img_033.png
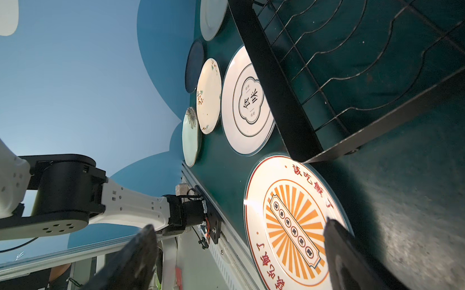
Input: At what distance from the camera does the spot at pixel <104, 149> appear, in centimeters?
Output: about 70.7cm
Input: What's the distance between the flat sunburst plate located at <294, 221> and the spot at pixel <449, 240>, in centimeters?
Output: about 15.2cm
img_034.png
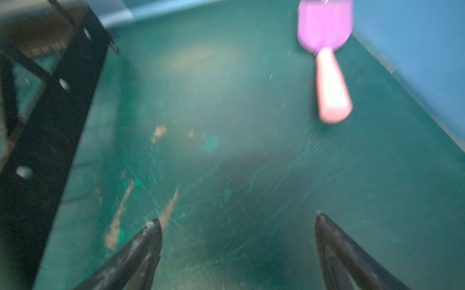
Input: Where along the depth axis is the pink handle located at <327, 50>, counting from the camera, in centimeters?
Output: about 20.6cm
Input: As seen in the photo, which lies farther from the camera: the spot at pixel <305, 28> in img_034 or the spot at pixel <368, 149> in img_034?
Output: the spot at pixel <305, 28> in img_034
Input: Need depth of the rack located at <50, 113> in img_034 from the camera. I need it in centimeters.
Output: about 15.2cm
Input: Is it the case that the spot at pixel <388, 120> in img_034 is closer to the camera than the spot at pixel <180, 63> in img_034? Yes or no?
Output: yes
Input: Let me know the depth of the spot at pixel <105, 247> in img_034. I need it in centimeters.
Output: about 14.0cm
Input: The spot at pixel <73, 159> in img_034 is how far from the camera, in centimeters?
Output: about 15.9cm
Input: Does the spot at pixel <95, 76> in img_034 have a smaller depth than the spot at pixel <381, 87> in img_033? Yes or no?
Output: no
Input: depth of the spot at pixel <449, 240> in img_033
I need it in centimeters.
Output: about 14.6cm
